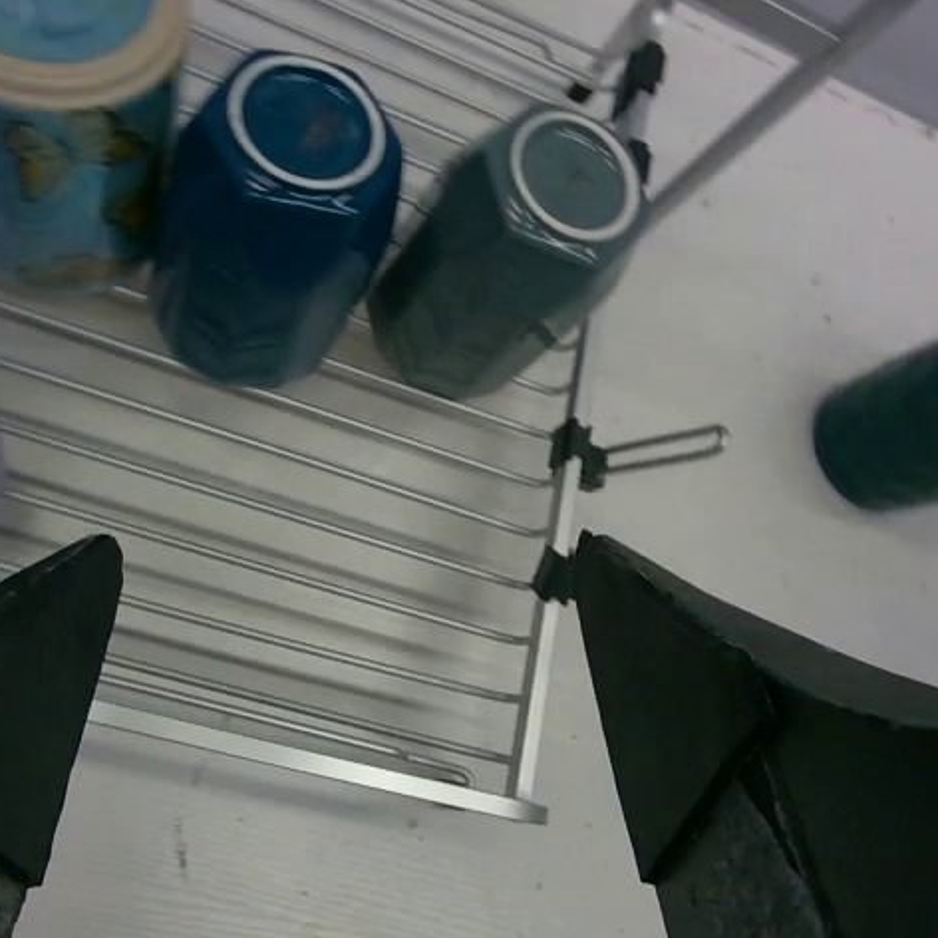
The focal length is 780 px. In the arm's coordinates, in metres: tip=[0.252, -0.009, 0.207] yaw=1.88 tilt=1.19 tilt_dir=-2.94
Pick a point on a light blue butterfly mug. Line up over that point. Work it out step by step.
Light blue butterfly mug: at (36, 88)
Spot straight below the gripper: (224, 672)
Gap right in the image ≈ -0.076 m
Gap up in the image ≈ 0.136 m
Image right, in the arm's axes = (cos(yaw), sin(yaw)) = (cos(1.88), sin(1.88)) = (-0.304, 0.953)
Image up, in the arm's axes = (-sin(yaw), cos(yaw)) = (-0.953, -0.304)
Move = gap right × image right + gap up × image up = -0.076 × (-0.304, 0.953) + 0.136 × (-0.953, -0.304) = (-0.107, -0.114) m
New position = tip + move = (0.252, -0.009) + (-0.107, -0.114) = (0.145, -0.123) m
Length of the move = √((-0.107)² + (-0.114)²) = 0.156 m
Lined up already (within 0.02 m)? 0.156 ≥ 0.02, so no
